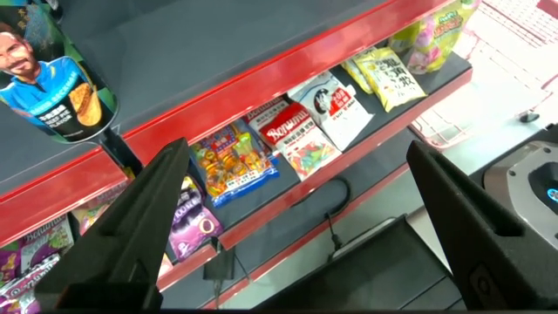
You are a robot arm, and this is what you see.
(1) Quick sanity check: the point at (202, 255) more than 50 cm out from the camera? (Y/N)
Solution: Y
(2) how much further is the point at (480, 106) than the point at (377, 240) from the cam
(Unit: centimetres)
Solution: 114.5 cm
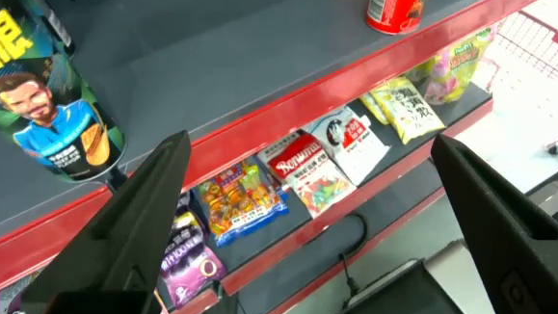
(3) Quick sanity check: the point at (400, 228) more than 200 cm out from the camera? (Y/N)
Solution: N
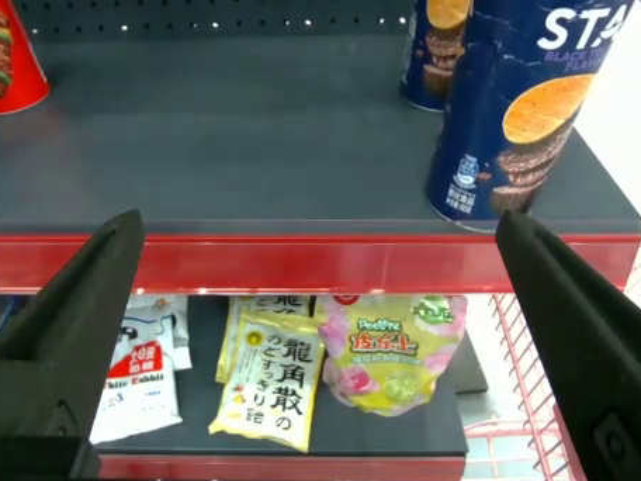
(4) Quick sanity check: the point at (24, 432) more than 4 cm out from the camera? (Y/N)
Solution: Y
